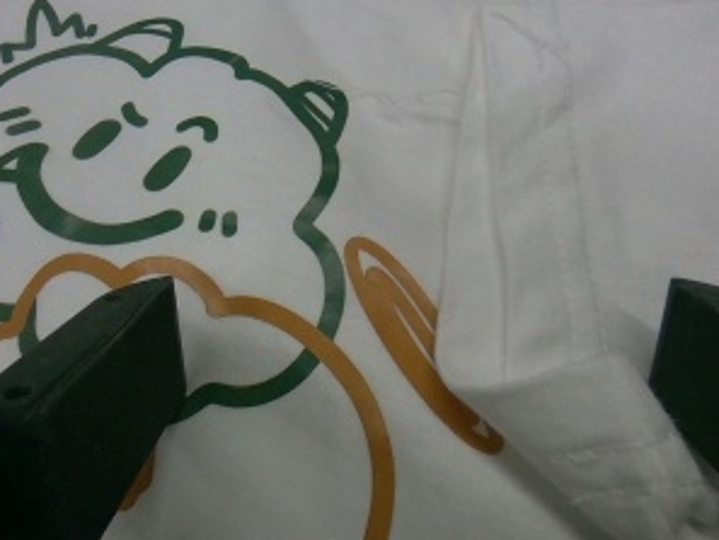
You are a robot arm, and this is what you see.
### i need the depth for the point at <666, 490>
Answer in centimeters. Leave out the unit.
7.6

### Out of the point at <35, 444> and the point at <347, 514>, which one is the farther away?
point at <347, 514>

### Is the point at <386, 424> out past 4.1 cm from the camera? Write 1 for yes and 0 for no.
1

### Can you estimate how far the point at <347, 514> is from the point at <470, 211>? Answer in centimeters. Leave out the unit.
5.7

